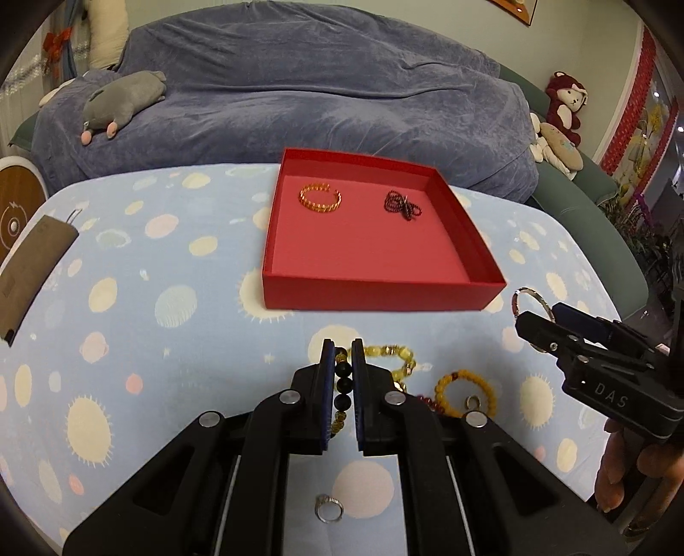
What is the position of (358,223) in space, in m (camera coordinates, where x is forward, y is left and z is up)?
(0.328, -0.020, 0.068)

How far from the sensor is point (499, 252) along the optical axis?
0.357 metres

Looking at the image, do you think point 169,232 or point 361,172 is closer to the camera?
point 169,232

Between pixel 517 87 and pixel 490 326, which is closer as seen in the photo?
pixel 490 326

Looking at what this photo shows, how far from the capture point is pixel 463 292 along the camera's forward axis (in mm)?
238

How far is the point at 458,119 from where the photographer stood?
91.2cm

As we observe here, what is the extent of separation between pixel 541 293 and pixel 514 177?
873 mm

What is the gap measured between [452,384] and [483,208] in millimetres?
362

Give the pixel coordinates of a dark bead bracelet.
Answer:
(345, 386)

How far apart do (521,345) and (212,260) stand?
14.35 inches

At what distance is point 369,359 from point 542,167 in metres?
1.482

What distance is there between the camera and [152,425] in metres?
0.143

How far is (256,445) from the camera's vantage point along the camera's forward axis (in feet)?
0.167

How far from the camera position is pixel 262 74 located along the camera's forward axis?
0.835 m

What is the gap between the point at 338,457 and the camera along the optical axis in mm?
162

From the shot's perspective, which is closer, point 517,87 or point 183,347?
point 183,347

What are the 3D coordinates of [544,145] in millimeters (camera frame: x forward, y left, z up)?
(1199, -1347, 885)

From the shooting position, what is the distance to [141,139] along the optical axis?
582mm

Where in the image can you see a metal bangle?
(528, 297)
